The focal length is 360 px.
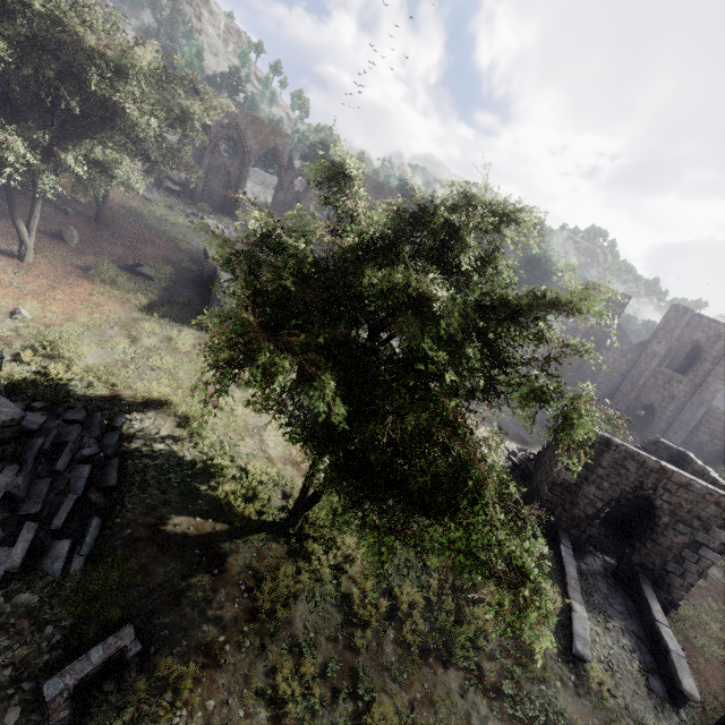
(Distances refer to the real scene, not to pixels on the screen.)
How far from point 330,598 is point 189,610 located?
11.2 ft

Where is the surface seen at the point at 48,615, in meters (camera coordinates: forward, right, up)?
(6.69, -5.80, -4.67)

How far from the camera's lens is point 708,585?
18.4m

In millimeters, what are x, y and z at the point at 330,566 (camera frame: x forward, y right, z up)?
(10188, -907, -5746)

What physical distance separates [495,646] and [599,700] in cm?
281

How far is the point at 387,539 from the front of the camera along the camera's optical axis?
18.7 ft

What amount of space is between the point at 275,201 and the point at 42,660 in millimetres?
40492

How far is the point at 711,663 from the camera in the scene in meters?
13.8

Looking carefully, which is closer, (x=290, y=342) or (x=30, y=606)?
(x=290, y=342)

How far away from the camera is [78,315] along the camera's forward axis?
14211 mm

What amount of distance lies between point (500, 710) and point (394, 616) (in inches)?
121

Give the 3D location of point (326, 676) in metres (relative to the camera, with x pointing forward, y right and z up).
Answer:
(7.86, -0.77, -6.82)

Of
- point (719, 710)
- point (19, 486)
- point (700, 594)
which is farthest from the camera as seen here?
point (700, 594)

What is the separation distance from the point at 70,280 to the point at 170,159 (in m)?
10.9

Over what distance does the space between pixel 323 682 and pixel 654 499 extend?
45.7 feet

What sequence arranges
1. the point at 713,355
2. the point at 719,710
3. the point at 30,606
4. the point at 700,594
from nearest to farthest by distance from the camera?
the point at 30,606
the point at 719,710
the point at 700,594
the point at 713,355

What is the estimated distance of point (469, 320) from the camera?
640 cm

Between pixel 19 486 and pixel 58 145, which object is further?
pixel 58 145

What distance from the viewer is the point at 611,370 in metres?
31.8

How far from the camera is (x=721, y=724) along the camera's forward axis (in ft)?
35.2

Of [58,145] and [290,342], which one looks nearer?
[290,342]

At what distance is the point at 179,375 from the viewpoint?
14195mm

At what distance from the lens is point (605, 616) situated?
12562 millimetres
